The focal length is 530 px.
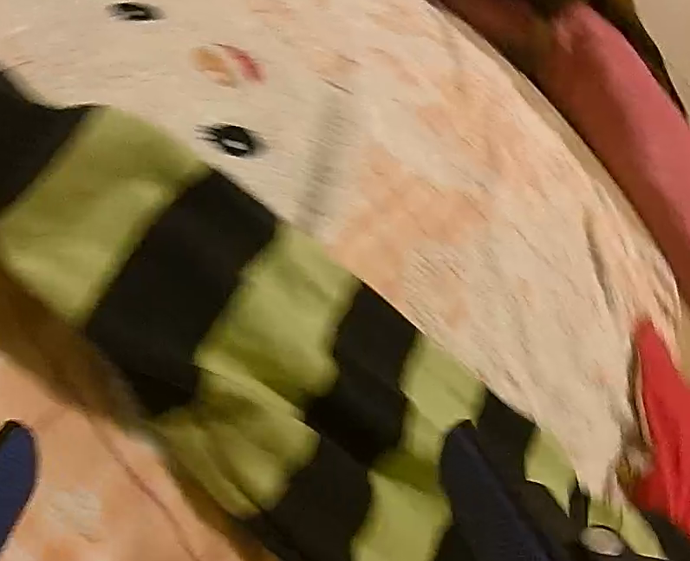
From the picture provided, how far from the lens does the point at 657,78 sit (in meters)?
0.845

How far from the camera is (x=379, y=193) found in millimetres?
329

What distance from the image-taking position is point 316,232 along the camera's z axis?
27.7 cm

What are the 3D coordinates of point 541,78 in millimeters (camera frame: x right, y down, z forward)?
(345, -334, 819)

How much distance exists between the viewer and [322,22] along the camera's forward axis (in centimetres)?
44.2

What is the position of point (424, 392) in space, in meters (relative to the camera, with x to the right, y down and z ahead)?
(0.036, 0.049, 0.234)

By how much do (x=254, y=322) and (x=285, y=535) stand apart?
0.075 meters

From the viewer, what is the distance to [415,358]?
0.242 metres

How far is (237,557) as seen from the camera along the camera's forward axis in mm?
163

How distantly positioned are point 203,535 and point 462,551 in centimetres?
11.4

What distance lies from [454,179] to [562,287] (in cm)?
12.6

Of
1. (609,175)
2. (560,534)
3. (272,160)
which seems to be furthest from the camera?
(609,175)

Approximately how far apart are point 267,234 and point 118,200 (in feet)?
0.202

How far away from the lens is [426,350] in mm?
250

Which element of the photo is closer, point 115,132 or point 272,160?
point 115,132

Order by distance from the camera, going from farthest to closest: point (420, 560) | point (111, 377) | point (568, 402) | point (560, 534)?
1. point (568, 402)
2. point (420, 560)
3. point (111, 377)
4. point (560, 534)

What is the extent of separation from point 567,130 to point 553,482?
63.4 cm

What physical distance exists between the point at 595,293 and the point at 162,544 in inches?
16.85

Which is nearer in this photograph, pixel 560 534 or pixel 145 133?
pixel 560 534

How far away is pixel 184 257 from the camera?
0.584ft

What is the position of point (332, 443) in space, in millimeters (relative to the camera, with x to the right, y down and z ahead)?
(-3, 60, 191)

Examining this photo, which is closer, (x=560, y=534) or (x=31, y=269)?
(x=560, y=534)

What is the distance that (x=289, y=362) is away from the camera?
7.47 inches
